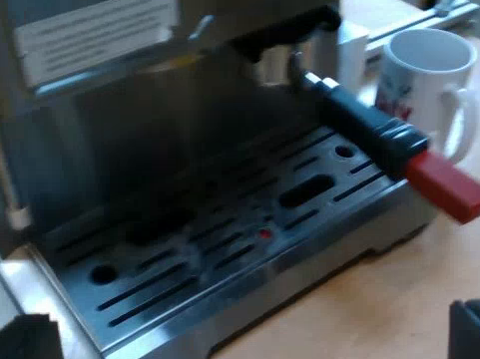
object length the label at (96, 28) - 7.0 centimeters
deeper object, the espresso machine at (112, 93) vs the white mug at (431, 78) - the white mug
the label at (96, 28) compared to the drip tray at (241, 252), nearer - the label
the label at (96, 28) width estimate - 2.4 centimeters
